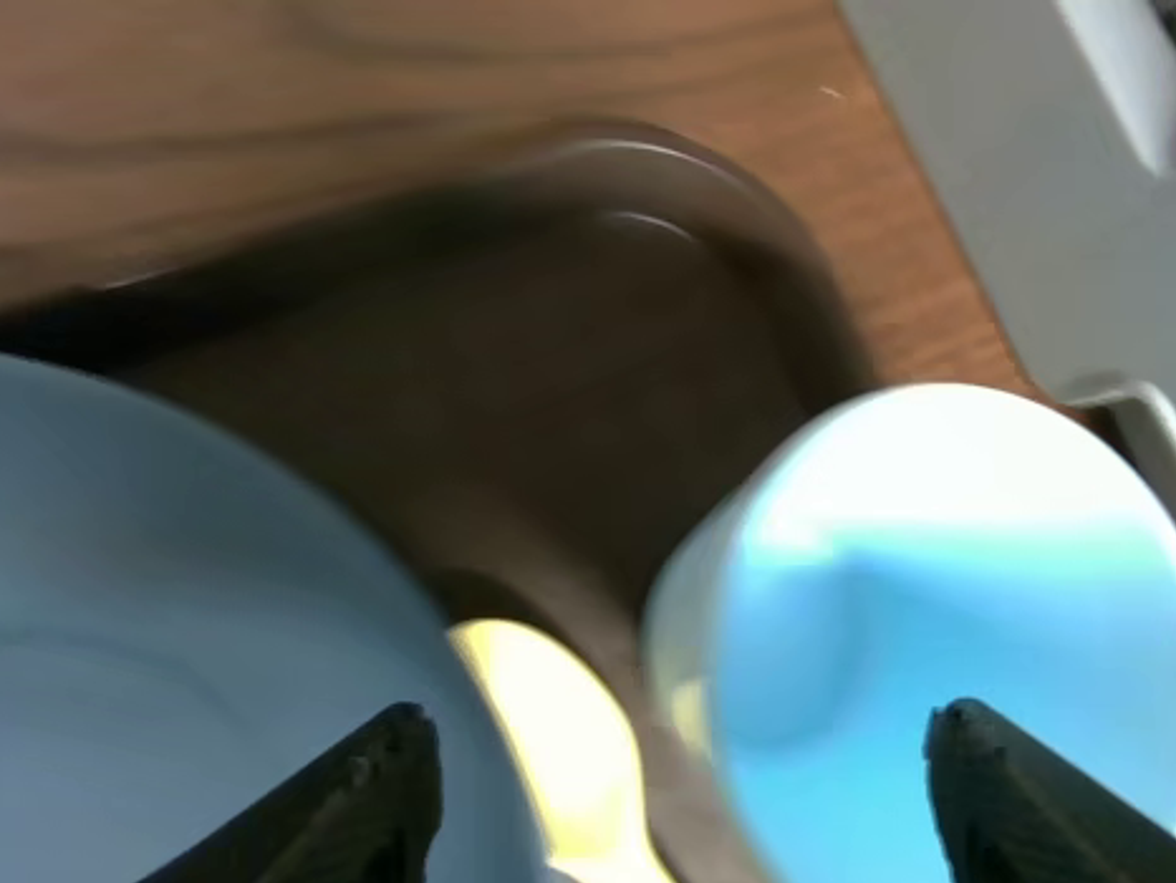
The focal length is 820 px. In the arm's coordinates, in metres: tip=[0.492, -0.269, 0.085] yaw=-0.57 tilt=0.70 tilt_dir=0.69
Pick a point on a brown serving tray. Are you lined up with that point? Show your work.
Brown serving tray: at (523, 349)
Where the gripper would land if it went straight down: (574, 689)
Gap right in the picture ≈ -0.014 m
Gap up in the picture ≈ 0.075 m
Picture right, in the arm's axes = (cos(yaw), sin(yaw)) = (cos(-0.57), sin(-0.57)) = (0.842, -0.540)
Picture up, in the arm's axes = (-sin(yaw), cos(yaw)) = (0.540, 0.842)
Move = gap right × picture right + gap up × picture up = -0.014 × (0.842, -0.540) + 0.075 × (0.540, 0.842) = (0.029, 0.071) m
Target = tip + move = (0.492, -0.269) + (0.029, 0.071) = (0.521, -0.198) m
Distance to move = √(0.029² + 0.071²) = 0.077 m
Lined up (within 0.02 m)? 0.077 ≥ 0.02, so no
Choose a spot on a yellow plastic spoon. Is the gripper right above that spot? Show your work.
Yellow plastic spoon: at (561, 717)
Where the gripper would land if it went straight down: (574, 689)
Gap right in the picture ≈ -0.002 m
Gap up in the picture ≈ -0.006 m
Picture right, in the arm's axes = (cos(yaw), sin(yaw)) = (cos(-0.57), sin(-0.57)) = (0.842, -0.540)
Picture up, in the arm's axes = (-sin(yaw), cos(yaw)) = (0.540, 0.842)
Move = gap right × picture right + gap up × picture up = -0.002 × (0.842, -0.540) + (-0.006) × (0.540, 0.842) = (-0.005, -0.004) m
Target = tip + move = (0.492, -0.269) + (-0.005, -0.004) = (0.487, -0.273) m
Distance to move = √((-0.005)² + (-0.004)²) = 0.006 m
Lined up (within 0.02 m)? 0.006 < 0.02, so yes
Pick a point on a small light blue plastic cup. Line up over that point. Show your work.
Small light blue plastic cup: at (1043, 609)
Where the gripper would land if it went straight down: (574, 689)
Gap right in the picture ≈ 0.064 m
Gap up in the picture ≈ 0.016 m
Picture right, in the arm's axes = (cos(yaw), sin(yaw)) = (cos(-0.57), sin(-0.57)) = (0.842, -0.540)
Picture up, in the arm's axes = (-sin(yaw), cos(yaw)) = (0.540, 0.842)
Move = gap right × picture right + gap up × picture up = 0.064 × (0.842, -0.540) + 0.016 × (0.540, 0.842) = (0.063, -0.021) m
Target = tip + move = (0.492, -0.269) + (0.063, -0.021) = (0.555, -0.290) m
Distance to move = √(0.063² + (-0.021)²) = 0.066 m
Lined up already (within 0.02 m)? 0.066 ≥ 0.02, so no
